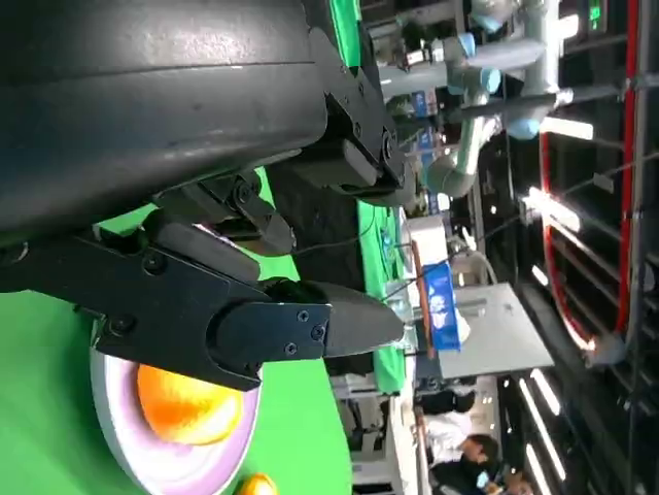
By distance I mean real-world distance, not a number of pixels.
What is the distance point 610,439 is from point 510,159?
3.41 m

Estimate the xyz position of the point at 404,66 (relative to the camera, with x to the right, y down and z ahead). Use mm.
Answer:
(251, -666, 1469)

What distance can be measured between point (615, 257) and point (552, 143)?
5.353 ft

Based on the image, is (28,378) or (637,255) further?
(637,255)

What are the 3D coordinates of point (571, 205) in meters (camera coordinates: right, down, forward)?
(2.865, -0.525, 4.871)

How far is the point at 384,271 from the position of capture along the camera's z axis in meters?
1.05

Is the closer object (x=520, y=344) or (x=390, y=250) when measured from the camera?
(x=390, y=250)

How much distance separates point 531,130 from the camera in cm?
159.1

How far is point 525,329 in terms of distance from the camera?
55.77 inches

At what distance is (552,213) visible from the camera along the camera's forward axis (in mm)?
5296

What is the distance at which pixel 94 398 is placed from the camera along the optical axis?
201mm

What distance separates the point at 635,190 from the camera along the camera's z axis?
356.3cm

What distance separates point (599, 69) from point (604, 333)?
9.160 ft

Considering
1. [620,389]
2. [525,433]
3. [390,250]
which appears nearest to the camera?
[390,250]

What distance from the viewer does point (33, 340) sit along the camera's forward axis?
0.612ft

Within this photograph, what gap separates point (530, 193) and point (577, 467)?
11.178 feet

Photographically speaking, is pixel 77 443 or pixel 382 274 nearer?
pixel 77 443

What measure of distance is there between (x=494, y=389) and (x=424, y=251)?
328.0cm

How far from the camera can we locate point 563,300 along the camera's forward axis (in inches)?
207.06

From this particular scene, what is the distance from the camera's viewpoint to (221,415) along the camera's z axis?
255 millimetres

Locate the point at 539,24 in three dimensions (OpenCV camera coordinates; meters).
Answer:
(0.762, -0.843, 1.499)

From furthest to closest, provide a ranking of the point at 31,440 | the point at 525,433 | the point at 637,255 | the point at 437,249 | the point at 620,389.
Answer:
the point at 525,433 > the point at 620,389 > the point at 637,255 > the point at 437,249 > the point at 31,440

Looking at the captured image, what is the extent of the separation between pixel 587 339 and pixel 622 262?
4.219 ft
